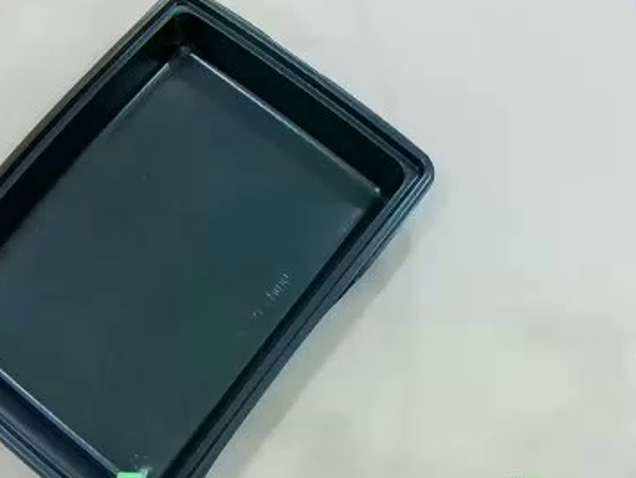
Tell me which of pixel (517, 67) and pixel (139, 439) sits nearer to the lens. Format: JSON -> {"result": "pixel (139, 439)"}
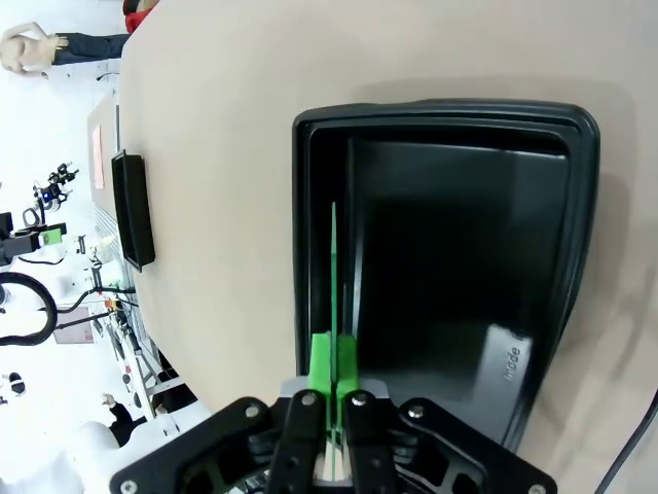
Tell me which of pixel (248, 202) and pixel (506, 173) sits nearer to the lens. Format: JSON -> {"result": "pixel (506, 173)"}
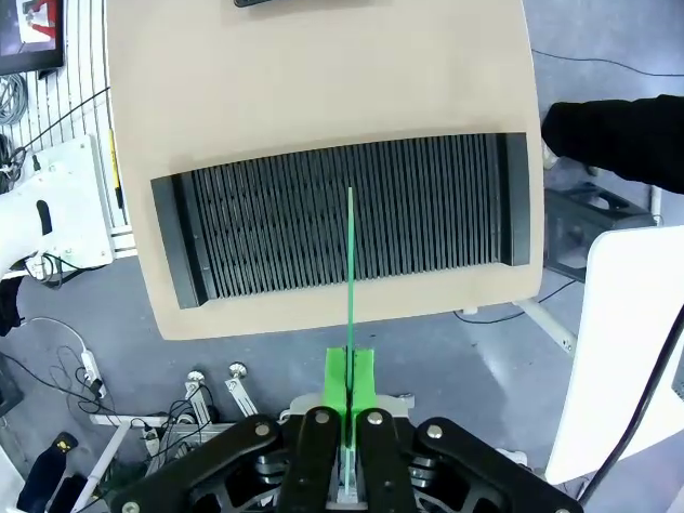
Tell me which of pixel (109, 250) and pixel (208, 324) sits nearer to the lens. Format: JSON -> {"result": "pixel (208, 324)"}
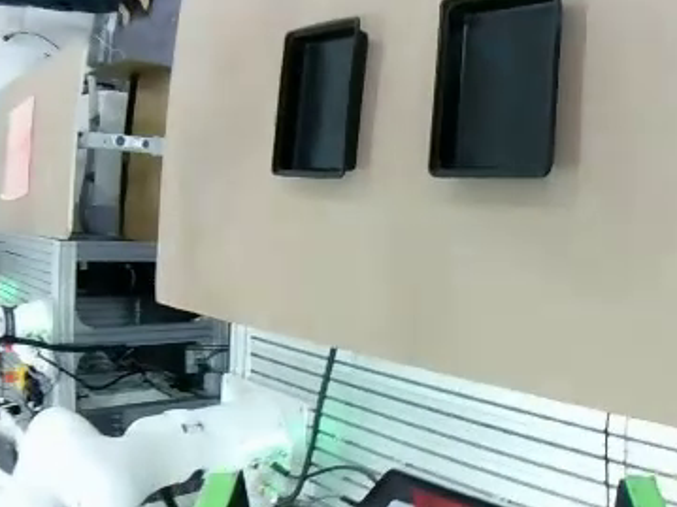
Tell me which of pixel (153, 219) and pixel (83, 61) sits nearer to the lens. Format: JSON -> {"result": "pixel (83, 61)"}
